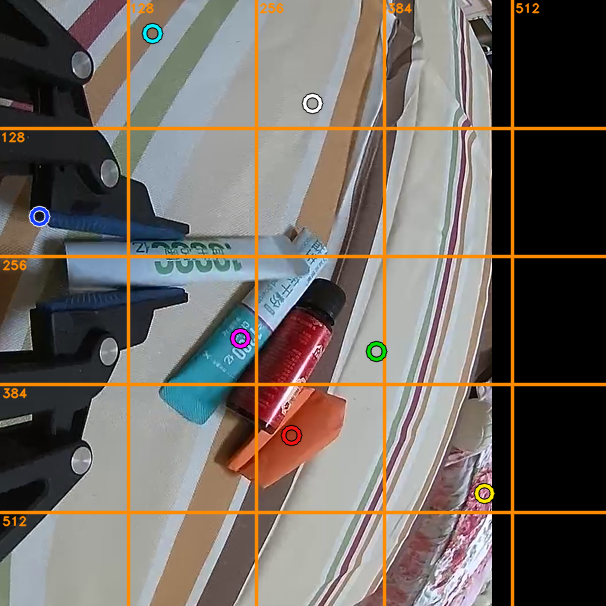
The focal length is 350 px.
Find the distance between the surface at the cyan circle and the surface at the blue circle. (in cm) 9.8
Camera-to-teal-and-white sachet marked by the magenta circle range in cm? 14.0
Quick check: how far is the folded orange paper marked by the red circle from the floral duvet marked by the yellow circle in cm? 69.1
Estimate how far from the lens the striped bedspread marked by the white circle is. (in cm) 15.8
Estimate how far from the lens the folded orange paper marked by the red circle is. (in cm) 15.7
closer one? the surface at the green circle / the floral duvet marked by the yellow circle surface at the green circle
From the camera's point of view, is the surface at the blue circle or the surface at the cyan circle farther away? surface at the cyan circle
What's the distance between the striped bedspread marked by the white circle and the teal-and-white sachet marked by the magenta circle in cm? 12.2
